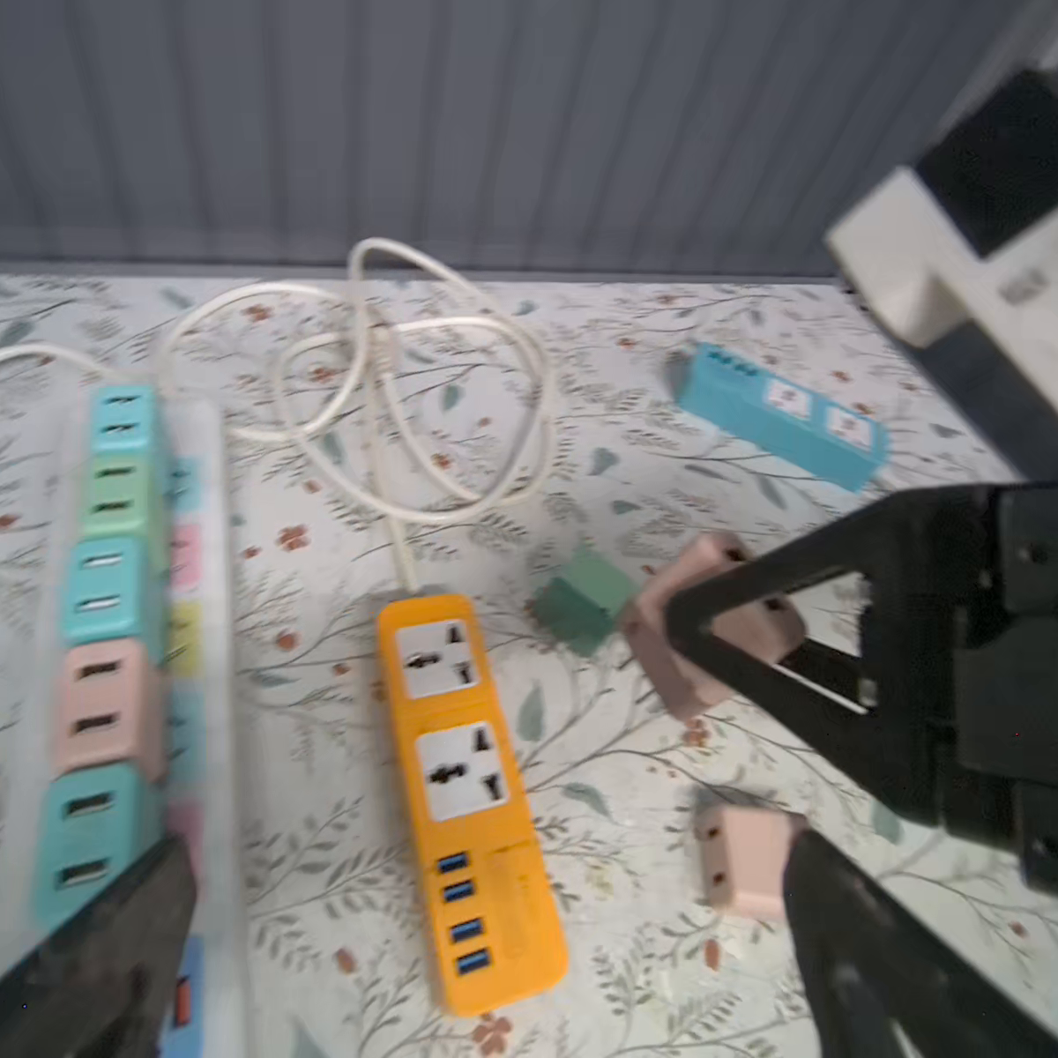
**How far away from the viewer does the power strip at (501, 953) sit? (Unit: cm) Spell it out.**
twenty-two centimetres

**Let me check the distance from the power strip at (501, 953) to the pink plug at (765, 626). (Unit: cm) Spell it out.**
fifteen centimetres

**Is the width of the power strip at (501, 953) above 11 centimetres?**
nope

